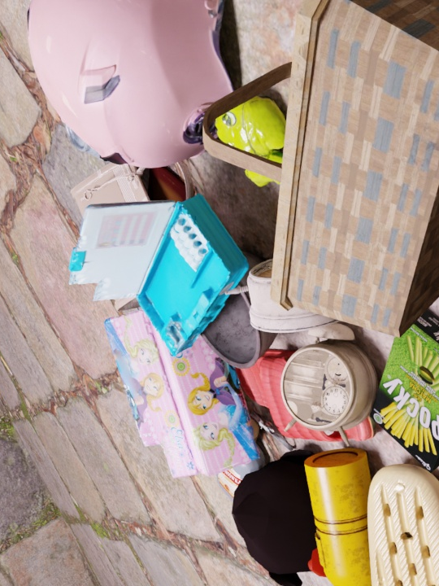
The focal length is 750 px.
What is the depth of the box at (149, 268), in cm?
79.9
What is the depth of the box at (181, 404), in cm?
94.5
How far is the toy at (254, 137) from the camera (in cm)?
70.0
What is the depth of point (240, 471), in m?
1.03
